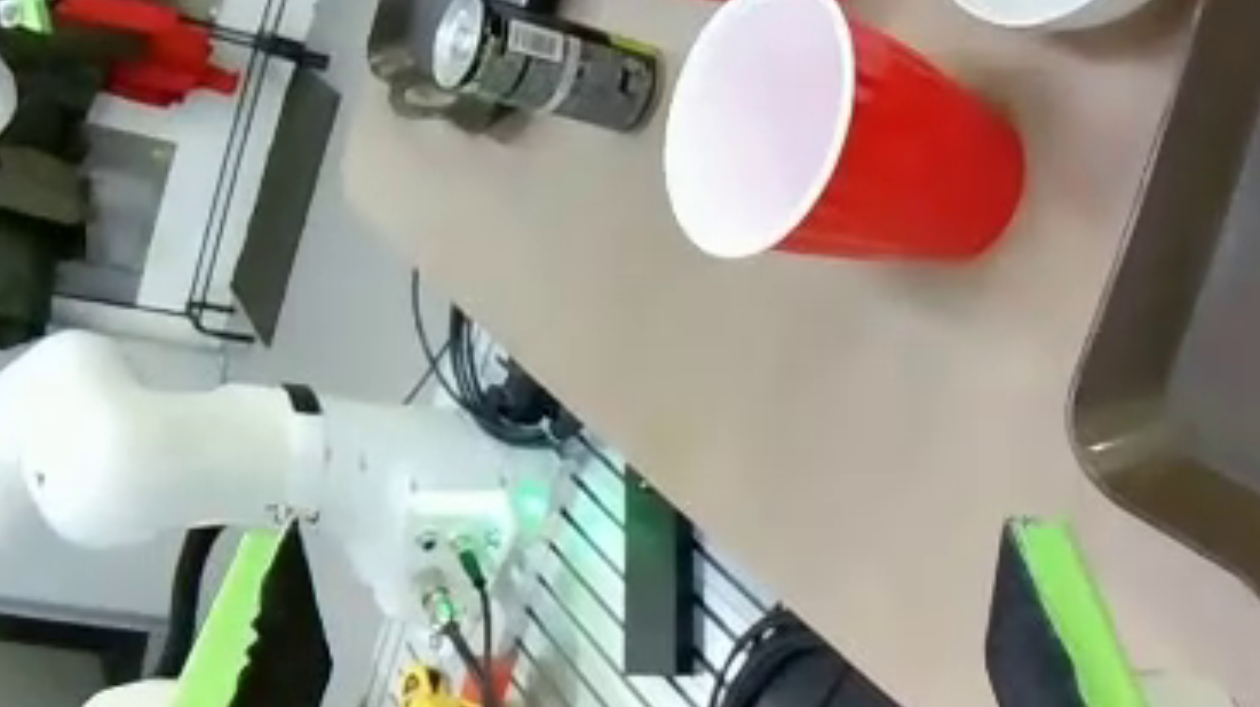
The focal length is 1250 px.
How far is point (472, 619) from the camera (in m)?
0.953
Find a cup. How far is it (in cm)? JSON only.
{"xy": [822, 138], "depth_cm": 41.0}
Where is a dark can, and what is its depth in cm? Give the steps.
Pixel: (502, 53)
Endpoints: (531, 112), (560, 20)
Span in the image = √((560 − 531)² + (112 − 20)²) = 96 px
Real span ≈ 5.1 cm
Depth = focal length × real span ÷ span in the image = 1250 × 5.1 ÷ 96 = 66.4 cm
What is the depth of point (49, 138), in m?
3.954
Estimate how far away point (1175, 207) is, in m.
0.369
